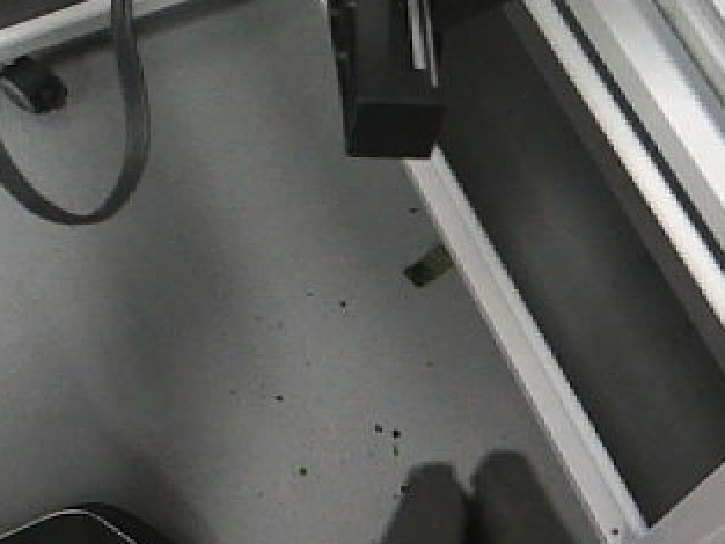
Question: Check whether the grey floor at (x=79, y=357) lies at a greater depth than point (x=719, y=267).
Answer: yes

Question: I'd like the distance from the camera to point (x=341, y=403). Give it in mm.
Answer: 1218 mm, roughly.

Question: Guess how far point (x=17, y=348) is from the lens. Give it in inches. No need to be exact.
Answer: Its depth is about 50 in.

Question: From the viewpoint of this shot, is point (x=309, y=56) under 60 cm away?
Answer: no

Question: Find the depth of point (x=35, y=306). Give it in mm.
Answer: It's 1279 mm away.

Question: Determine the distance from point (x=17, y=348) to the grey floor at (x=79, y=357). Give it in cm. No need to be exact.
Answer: It's about 7 cm.

